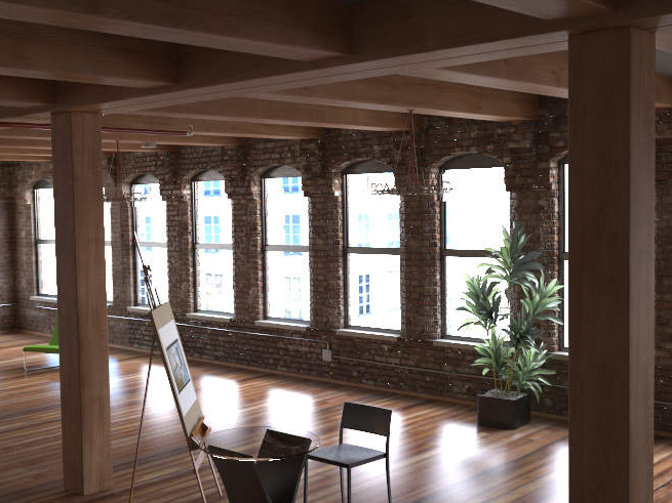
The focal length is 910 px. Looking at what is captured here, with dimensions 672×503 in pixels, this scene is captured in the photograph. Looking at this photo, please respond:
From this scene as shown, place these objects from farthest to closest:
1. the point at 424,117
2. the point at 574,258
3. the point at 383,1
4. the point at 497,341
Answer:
the point at 424,117 > the point at 497,341 > the point at 383,1 > the point at 574,258

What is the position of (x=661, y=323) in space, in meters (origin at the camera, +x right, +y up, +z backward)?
(3.11, -0.69, -9.01)

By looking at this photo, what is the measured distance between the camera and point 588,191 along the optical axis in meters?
4.31

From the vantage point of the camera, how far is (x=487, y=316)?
9307 millimetres

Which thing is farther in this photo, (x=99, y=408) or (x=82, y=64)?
(x=99, y=408)

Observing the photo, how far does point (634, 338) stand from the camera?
14.0ft

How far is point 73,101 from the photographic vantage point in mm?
6737

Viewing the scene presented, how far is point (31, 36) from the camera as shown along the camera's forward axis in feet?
16.7

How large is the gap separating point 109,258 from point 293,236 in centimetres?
422

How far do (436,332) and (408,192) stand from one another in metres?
3.33

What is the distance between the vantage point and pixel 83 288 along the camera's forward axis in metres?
7.11

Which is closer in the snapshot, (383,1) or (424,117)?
(383,1)

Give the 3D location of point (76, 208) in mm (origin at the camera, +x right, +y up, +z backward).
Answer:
(-2048, 341, -7040)

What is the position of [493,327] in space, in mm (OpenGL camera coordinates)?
(1659, -802, -9766)

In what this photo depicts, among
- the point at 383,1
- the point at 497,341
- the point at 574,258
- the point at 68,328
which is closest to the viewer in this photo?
the point at 574,258

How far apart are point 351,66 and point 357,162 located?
6.39 m

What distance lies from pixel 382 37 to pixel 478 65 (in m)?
1.30

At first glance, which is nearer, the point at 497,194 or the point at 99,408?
the point at 99,408

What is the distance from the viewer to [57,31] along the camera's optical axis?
522cm

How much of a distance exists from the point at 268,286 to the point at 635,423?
8642mm

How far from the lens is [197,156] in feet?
43.0

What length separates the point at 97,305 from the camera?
722 cm

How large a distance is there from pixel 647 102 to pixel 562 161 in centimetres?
549
